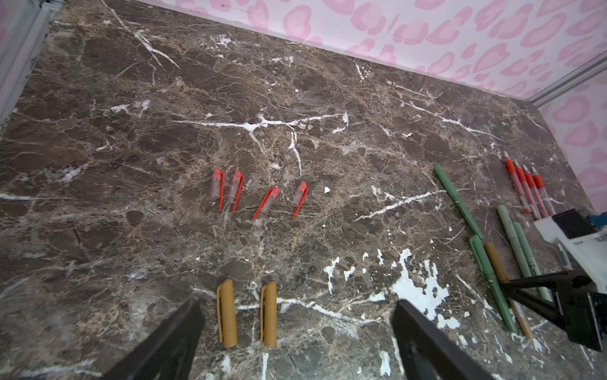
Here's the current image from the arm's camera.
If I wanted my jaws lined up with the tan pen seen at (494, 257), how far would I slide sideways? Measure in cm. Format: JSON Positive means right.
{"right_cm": 33.3}
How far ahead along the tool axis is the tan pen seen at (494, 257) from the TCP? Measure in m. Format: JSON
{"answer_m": 0.202}
